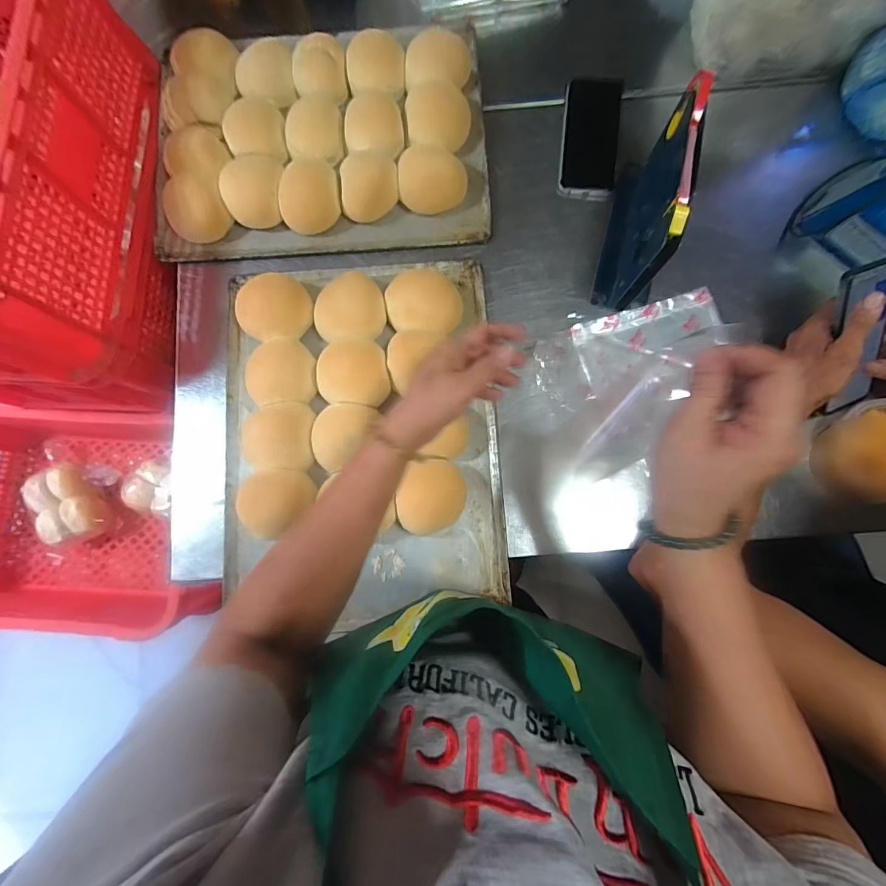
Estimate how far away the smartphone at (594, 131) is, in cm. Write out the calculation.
Edges: (595, 78), (584, 199)
Actual span across the line of sight ≈ 16.8 cm
Span in pixels = √((595 − 584)² + (199 − 78)²) = 121 px
Focal length ≈ 420 px
Distance = focal length × actual span / span in pixels = 420 × 16.8 / 121 = 58.3 cm
